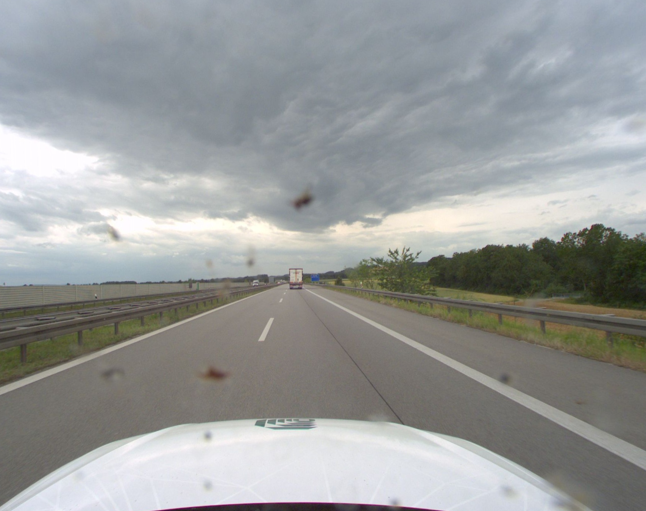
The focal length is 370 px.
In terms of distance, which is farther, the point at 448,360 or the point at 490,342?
the point at 490,342

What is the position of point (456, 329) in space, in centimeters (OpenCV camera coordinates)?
(387, 220, 1133)

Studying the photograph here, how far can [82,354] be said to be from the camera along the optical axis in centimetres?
746

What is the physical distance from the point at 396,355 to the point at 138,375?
4.83 metres

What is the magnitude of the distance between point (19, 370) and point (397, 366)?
6.68m

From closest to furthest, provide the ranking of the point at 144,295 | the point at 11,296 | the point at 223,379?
the point at 223,379
the point at 11,296
the point at 144,295

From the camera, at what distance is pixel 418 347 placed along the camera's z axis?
27.7ft

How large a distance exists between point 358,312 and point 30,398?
1444 cm

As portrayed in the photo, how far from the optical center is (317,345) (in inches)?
334

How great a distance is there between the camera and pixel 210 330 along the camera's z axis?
11117 millimetres

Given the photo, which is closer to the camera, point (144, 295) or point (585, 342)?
point (585, 342)

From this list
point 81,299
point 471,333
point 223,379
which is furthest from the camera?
point 81,299

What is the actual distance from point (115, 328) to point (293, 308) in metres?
10.3

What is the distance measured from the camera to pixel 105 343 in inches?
344

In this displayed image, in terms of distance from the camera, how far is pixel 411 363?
6.78 meters

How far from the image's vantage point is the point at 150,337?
385 inches

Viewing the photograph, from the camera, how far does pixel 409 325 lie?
41.1ft

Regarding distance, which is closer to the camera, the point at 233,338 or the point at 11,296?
the point at 233,338

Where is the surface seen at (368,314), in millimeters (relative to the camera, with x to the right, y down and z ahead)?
(1920, 2598, 16417)

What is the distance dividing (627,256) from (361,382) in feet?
347

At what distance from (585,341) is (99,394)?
353 inches

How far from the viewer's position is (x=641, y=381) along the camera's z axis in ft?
18.6

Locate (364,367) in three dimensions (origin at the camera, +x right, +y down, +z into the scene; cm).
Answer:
(68, 192, 640)
